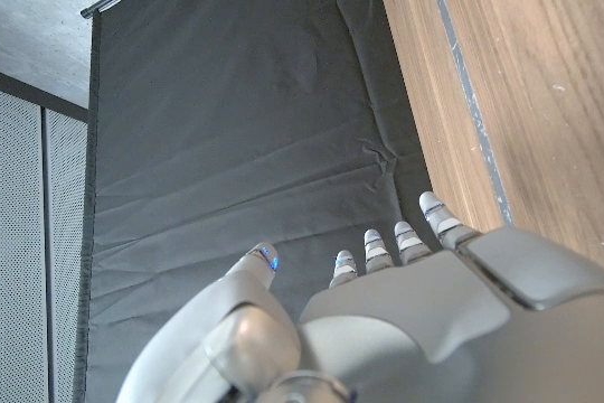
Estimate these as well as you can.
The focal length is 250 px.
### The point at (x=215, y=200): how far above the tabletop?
18.5 inches

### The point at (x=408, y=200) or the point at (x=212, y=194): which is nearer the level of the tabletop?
the point at (x=408, y=200)

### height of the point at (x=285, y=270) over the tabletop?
12.8 inches

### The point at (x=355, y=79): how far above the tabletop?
3.9 inches

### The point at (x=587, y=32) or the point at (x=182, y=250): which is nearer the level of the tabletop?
the point at (x=587, y=32)

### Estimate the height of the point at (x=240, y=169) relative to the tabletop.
15.7 inches

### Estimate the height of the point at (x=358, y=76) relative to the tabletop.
3.6 inches

